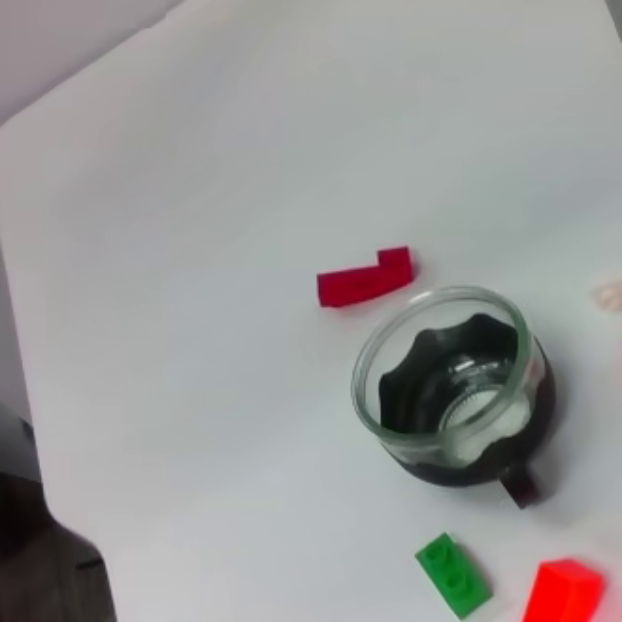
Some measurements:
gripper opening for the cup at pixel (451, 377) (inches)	3
